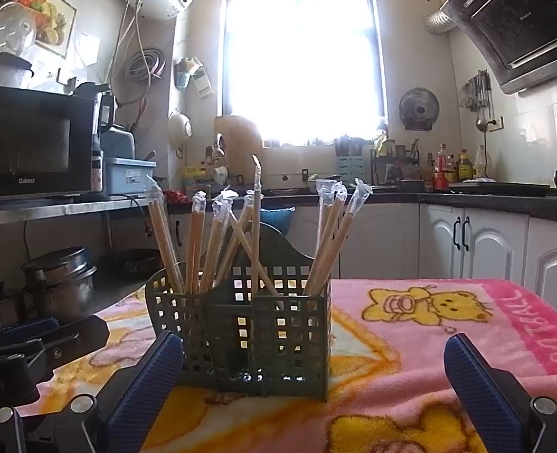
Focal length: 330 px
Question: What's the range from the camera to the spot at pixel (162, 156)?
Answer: 1.816 m.

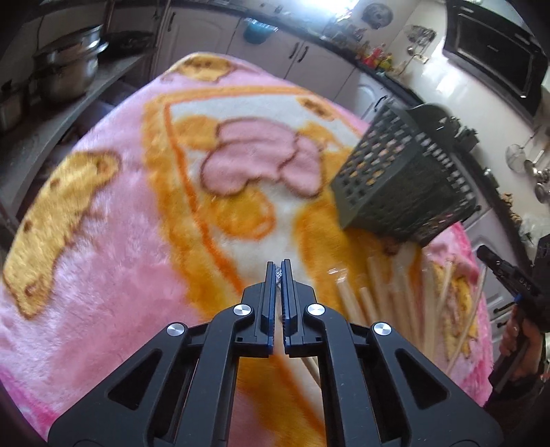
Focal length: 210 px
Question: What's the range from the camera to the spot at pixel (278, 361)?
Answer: 0.113 m.

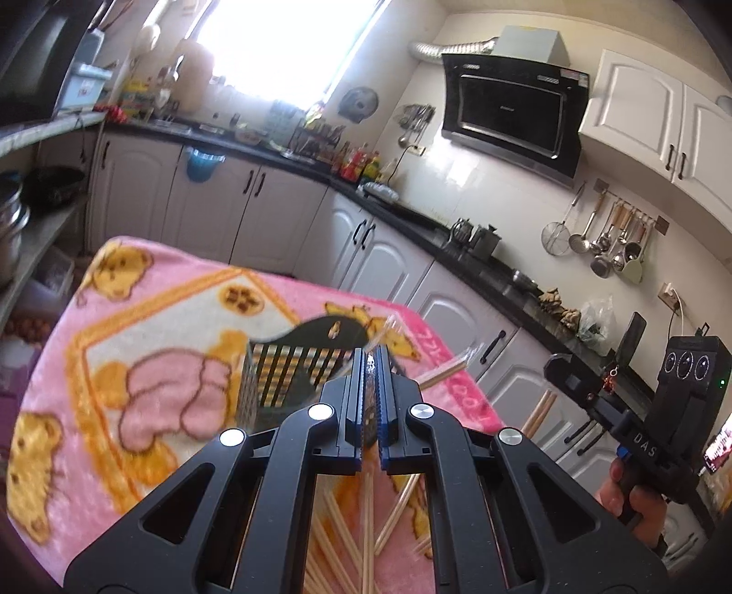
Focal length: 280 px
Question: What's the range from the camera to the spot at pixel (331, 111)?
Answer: 1.710 m.

